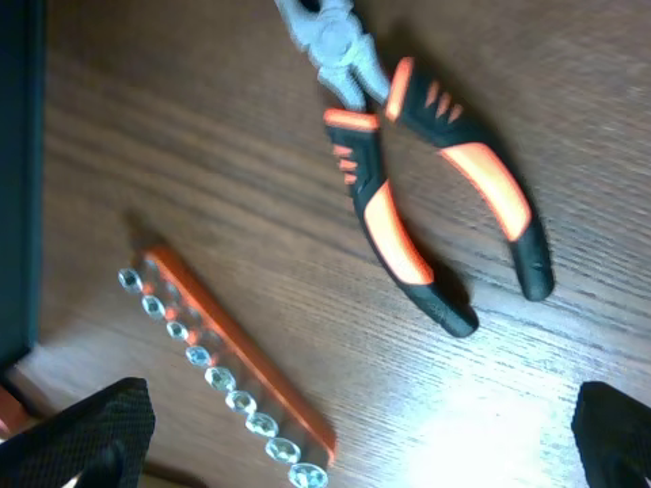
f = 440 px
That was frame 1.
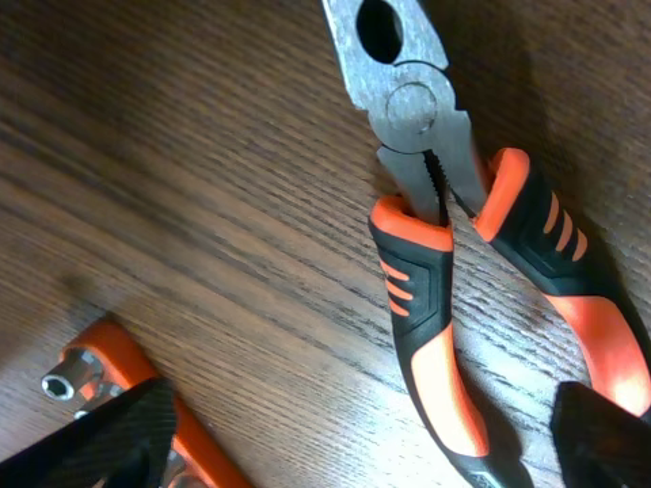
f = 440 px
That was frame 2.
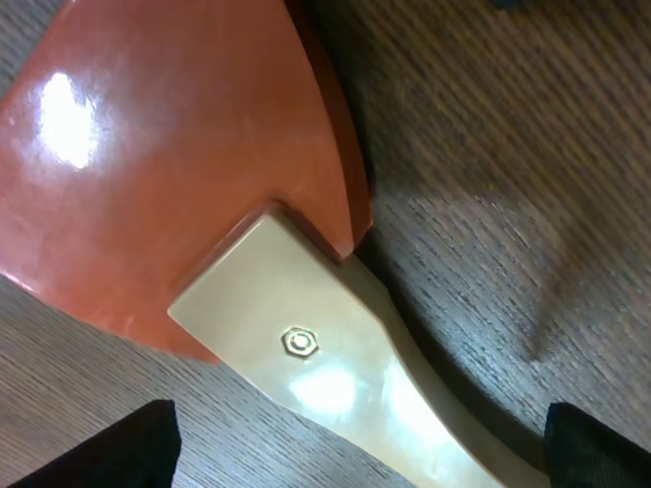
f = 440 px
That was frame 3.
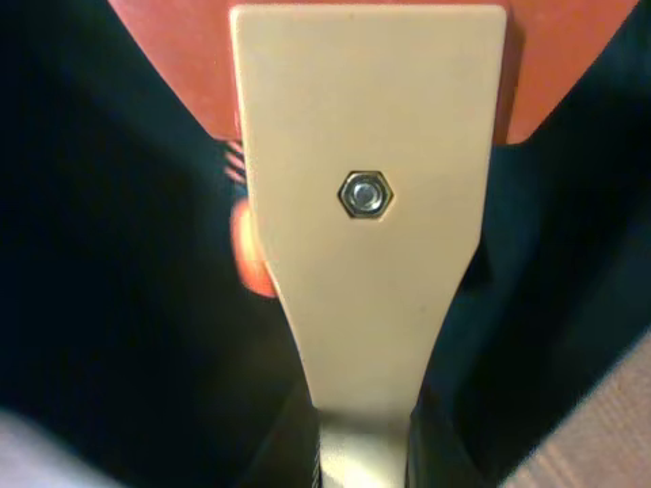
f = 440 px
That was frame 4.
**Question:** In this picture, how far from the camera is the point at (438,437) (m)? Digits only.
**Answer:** 0.066

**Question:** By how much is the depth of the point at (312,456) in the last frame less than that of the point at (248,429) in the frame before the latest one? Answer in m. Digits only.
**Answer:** 0.068

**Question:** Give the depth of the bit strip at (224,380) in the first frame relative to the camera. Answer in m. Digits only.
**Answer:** 0.177

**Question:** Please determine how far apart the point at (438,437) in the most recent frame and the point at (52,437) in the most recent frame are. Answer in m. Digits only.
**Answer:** 0.179

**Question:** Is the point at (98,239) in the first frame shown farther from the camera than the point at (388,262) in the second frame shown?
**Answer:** Yes

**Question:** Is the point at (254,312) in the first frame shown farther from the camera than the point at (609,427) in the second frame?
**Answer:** Yes

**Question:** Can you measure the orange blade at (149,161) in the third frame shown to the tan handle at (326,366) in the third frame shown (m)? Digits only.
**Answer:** 0.053

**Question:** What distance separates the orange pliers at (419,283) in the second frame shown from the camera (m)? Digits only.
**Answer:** 0.089

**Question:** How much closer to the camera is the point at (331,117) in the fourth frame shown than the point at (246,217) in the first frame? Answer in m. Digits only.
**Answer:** 0.104

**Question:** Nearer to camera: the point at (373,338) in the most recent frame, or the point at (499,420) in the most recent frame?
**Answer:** point at (373,338) in the most recent frame

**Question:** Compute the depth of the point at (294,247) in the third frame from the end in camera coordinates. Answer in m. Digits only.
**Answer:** 0.111

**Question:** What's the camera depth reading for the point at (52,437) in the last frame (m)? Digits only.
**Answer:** 0.184

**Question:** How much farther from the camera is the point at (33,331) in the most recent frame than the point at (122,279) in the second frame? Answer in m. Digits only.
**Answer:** 0.050

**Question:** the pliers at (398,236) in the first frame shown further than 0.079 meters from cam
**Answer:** Yes

